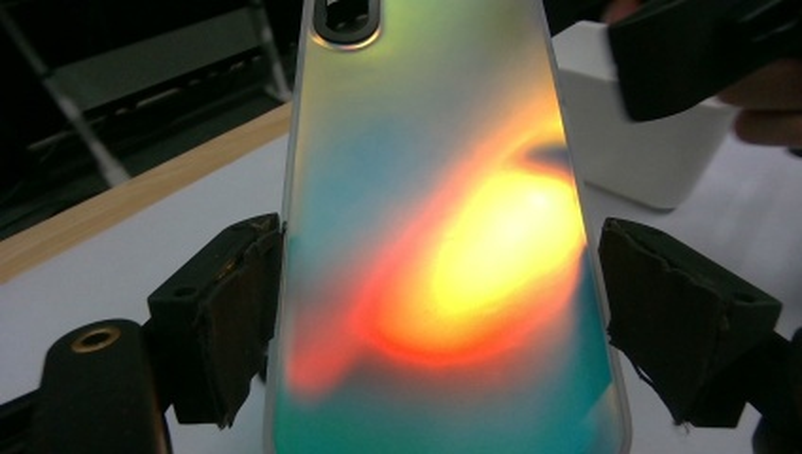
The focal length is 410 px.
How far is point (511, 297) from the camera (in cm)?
8.5
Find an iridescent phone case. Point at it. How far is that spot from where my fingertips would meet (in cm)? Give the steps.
Where the fingertips would meet: pixel (436, 254), depth ≈ 11.4 cm
Iridescent phone case: pixel (443, 358), depth ≈ 8.0 cm
Forward = object depth − fingertip depth = 8.0 − 11.4 = -3.4 cm
Right of the fingertips ≈ -0.1 cm
Down from the fingertips ≈ 1.8 cm
Distance = √(forward² + right² + down²) = √((-3.4)² + (-0.1)² + 1.8²) = 3.8 cm
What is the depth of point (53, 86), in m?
1.283
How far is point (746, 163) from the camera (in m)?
0.359
